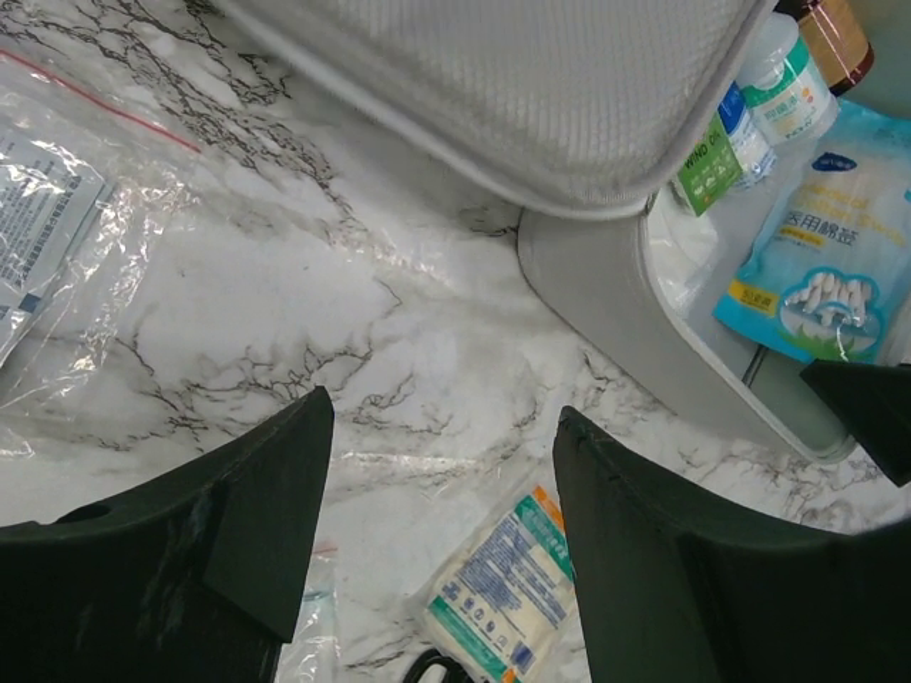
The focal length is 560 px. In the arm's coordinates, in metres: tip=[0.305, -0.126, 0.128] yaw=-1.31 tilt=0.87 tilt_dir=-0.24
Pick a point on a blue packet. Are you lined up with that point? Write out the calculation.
Blue packet: pixel (820, 288)
Spot straight below the gripper: (319, 361)
Offset right in the picture ≈ 0.295 m
Offset up in the picture ≈ 0.028 m
Picture right, in the arm's axes = (cos(yaw), sin(yaw)) = (cos(-1.31), sin(-1.31)) = (0.258, -0.966)
Picture up, in the arm's axes = (-sin(yaw), cos(yaw)) = (0.966, 0.258)
Move = offset right × picture right + offset up × picture up = 0.295 × (0.258, -0.966) + 0.028 × (0.966, 0.258) = (0.103, -0.278) m
Goal = tip + move = (0.305, -0.126) + (0.103, -0.278) = (0.408, -0.404) m
Length of the move = √(0.103² + (-0.278)²) = 0.296 m
Lined up (within 0.02 m)? 0.296 ≥ 0.02, so no
